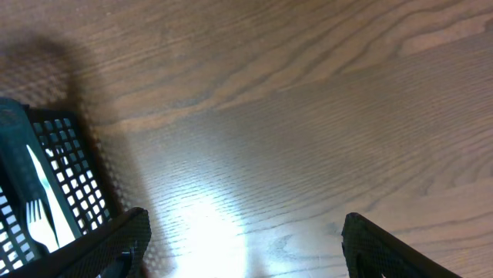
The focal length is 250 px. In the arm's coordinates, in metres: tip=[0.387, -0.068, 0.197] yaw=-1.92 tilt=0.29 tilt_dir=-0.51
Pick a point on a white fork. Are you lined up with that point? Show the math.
White fork: at (40, 228)
Going straight down, the gripper lands at: (236, 142)
Error right in the picture ≈ -0.236 m
Error up in the picture ≈ -0.105 m
Picture right, in the arm's axes = (cos(yaw), sin(yaw)) = (cos(-1.92), sin(-1.92)) = (-0.342, -0.940)
Picture up, in the arm's axes = (-sin(yaw), cos(yaw)) = (0.940, -0.342)
Move = error right × picture right + error up × picture up = -0.236 × (-0.342, -0.940) + (-0.105) × (0.940, -0.342) = (-0.018, 0.258) m
Goal = tip + move = (0.387, -0.068) + (-0.018, 0.258) = (0.369, 0.190) m
Distance to move = √((-0.018)² + 0.258²) = 0.259 m
Lined up (within 0.02 m)? 0.259 ≥ 0.02, so no
